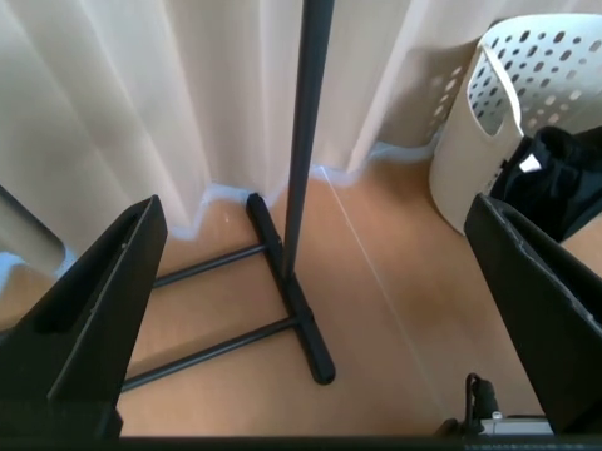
Not the pixel distance, the real one: how far is the surface at 64,113 from the surface at 317,64?
a. 21.6 cm
b. 76.6 cm
c. 40.7 cm

c

Estimate the distance between the camera and the surface at 353,187.
a. 95.5 cm
b. 65.1 cm

a

How far is the surface at 440,143 from me, looking through this camera?
a. 49.0 cm
b. 149.2 cm
c. 85.5 cm

c

Of the two, the surface at 64,113 and the surface at 276,199, which is closest to the camera?
a. the surface at 276,199
b. the surface at 64,113

b

What is the Euclidean distance between the surface at 509,133 and the surface at 261,158?
a. 41.0 cm
b. 28.1 cm

a

Quick one: depth of the surface at 261,158?
a. 162.6 cm
b. 111.5 cm
c. 76.4 cm

c

Measure the surface at 276,199 to the surface at 440,143, straight line.
a. 36.9 cm
b. 13.6 cm
c. 8.2 cm
d. 22.4 cm

a

